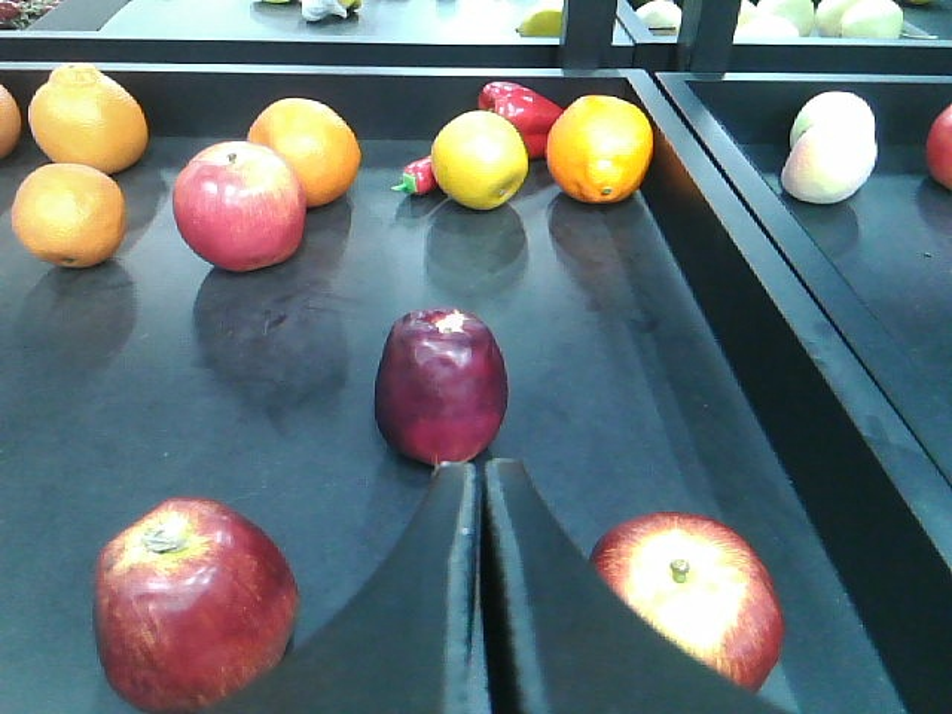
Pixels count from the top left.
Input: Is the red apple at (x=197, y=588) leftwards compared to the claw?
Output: Yep.
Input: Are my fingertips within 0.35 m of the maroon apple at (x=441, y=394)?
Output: Yep.
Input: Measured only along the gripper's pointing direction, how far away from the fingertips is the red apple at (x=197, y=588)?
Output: 118 mm.
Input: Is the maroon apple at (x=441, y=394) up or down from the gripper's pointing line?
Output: Down.
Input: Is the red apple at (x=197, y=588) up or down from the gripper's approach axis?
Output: Down.
